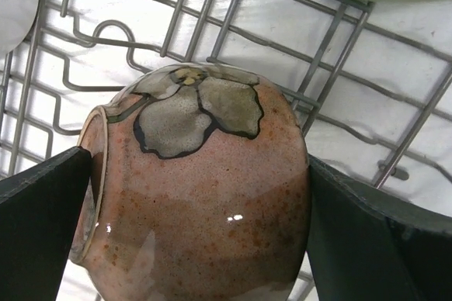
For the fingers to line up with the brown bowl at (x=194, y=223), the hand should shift 0.4 cm to the right.
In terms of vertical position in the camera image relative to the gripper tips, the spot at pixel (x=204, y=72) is further up.
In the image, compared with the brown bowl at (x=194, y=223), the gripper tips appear higher.
